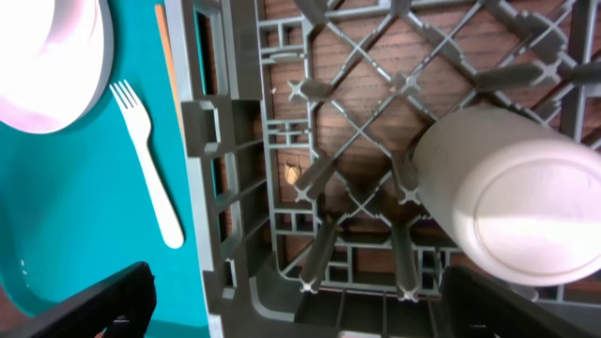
For the white plate seen at (51, 92) to come early in a sideways sweep across the picture, which side should the sweep start on, left or right? Left
If the two vertical halves of the frame changed places, would the part of the white plate seen at (51, 92) be found to the left of the centre line? No
